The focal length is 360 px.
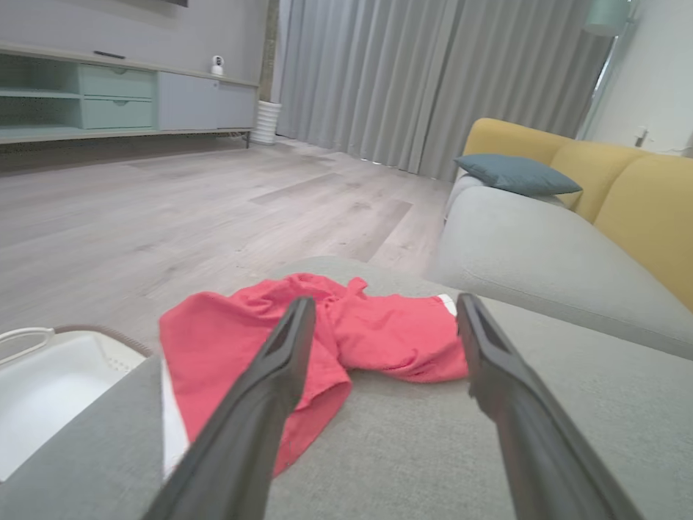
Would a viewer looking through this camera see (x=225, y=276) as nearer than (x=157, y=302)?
No

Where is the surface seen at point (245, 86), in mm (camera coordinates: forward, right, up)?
(2788, -742, 1292)

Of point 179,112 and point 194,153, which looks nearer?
point 179,112

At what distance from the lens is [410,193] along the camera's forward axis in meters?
2.828

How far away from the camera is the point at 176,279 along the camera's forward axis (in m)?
1.103

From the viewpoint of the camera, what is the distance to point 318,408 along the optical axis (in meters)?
0.259

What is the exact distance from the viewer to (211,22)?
279.8 centimetres

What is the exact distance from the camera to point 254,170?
8.002 ft

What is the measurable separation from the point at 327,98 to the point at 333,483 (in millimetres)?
4054

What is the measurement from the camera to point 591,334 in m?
0.446

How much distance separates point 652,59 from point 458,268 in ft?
8.370

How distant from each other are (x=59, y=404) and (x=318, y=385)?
52.9 cm

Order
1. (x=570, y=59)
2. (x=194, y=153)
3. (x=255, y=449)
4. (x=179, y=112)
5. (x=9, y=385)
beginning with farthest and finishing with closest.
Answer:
1. (x=570, y=59)
2. (x=194, y=153)
3. (x=179, y=112)
4. (x=9, y=385)
5. (x=255, y=449)

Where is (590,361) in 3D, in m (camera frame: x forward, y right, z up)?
(0.373, 0.276, -0.115)

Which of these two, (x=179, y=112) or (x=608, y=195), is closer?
(x=608, y=195)

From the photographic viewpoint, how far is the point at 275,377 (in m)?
0.076

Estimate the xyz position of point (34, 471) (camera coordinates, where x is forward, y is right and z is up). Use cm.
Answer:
(22.3, -19.1, -13.0)

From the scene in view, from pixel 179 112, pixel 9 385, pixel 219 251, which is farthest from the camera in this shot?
pixel 179 112

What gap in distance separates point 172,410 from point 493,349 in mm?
253

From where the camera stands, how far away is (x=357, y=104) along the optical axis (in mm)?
3750

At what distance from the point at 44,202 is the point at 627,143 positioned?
9.846 ft

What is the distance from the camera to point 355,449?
0.801ft

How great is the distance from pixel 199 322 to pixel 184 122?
7.844ft
